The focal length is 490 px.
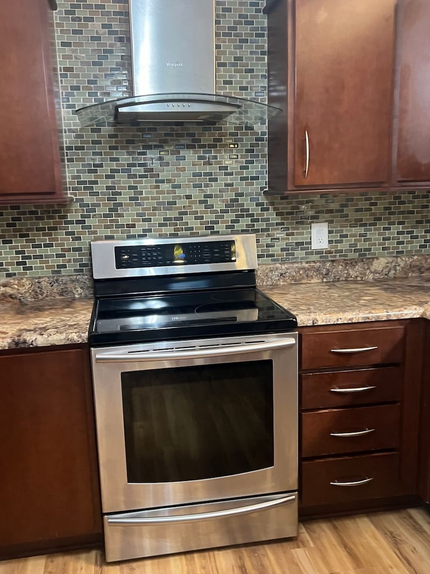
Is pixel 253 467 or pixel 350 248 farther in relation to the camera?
pixel 350 248

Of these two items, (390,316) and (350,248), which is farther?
(350,248)

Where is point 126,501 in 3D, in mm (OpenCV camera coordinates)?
(-313, 752, 1722)

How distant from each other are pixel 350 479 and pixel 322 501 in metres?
0.14

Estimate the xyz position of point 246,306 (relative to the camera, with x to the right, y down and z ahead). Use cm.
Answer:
(12, 8, 190)

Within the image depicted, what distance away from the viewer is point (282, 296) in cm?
204

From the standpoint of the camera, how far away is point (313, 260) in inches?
90.9

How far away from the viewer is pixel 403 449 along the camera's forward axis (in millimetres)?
1907

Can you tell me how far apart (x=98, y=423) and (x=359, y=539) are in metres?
1.08

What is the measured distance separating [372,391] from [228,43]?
154cm

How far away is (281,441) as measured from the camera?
1788 millimetres

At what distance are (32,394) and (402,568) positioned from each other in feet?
4.59

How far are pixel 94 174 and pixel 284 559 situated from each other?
5.45 feet

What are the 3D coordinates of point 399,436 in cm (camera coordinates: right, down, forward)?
(70, 57, 190)

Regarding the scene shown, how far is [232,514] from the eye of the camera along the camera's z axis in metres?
1.78

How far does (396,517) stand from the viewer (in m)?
1.98

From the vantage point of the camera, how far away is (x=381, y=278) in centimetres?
235

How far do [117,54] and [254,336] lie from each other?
1.28 metres

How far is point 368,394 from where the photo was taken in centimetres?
184

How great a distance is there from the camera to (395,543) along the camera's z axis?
1841 mm

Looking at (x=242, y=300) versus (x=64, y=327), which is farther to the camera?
(x=242, y=300)
